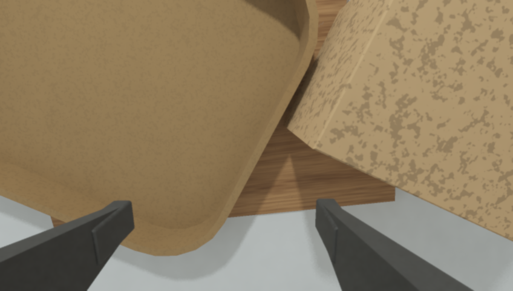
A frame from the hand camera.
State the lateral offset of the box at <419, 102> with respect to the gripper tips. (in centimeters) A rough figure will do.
9 to the right
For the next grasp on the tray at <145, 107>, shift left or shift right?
left
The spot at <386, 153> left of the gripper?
no
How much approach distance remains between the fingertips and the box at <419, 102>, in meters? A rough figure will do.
0.01
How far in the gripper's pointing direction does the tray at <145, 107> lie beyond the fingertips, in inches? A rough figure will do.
4
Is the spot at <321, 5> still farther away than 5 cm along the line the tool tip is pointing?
yes
